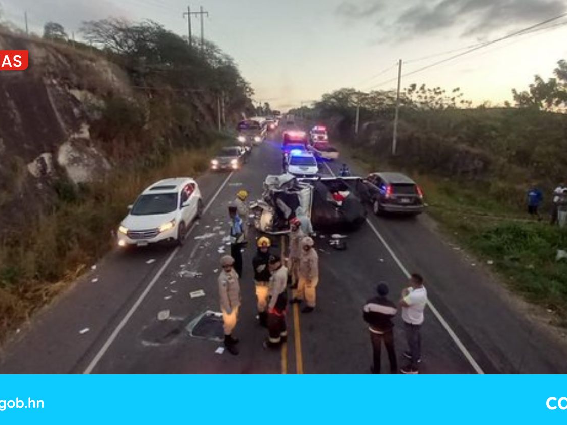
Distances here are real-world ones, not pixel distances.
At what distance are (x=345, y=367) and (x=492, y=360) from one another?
2.33 metres

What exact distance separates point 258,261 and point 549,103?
51.8ft

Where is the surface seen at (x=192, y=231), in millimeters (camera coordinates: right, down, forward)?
(-2871, 599, 13256)

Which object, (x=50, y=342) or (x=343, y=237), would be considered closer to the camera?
(x=50, y=342)

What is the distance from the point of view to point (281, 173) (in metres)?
24.6

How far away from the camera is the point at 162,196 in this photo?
41.5 feet

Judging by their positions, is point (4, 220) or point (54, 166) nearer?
point (4, 220)

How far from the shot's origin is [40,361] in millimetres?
6638

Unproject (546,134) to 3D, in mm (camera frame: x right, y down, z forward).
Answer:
(10714, -3167, 16985)

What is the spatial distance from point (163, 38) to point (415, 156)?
20.3 metres

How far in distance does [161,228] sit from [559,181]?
17579 millimetres

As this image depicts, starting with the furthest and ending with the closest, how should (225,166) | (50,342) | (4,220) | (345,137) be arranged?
1. (345,137)
2. (225,166)
3. (4,220)
4. (50,342)

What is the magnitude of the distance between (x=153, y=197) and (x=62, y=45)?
12587 mm

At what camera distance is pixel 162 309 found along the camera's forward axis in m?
8.27

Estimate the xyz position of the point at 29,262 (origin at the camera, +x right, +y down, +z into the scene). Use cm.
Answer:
(-573, 113, 950)

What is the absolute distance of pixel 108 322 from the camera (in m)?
7.80

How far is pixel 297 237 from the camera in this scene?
880 centimetres

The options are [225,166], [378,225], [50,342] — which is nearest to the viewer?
[50,342]

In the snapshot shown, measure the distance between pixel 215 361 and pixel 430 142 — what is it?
966 inches

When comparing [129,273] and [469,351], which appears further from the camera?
[129,273]

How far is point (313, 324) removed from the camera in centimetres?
759

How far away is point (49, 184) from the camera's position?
14.7 m

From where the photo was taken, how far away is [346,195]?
13.0 meters
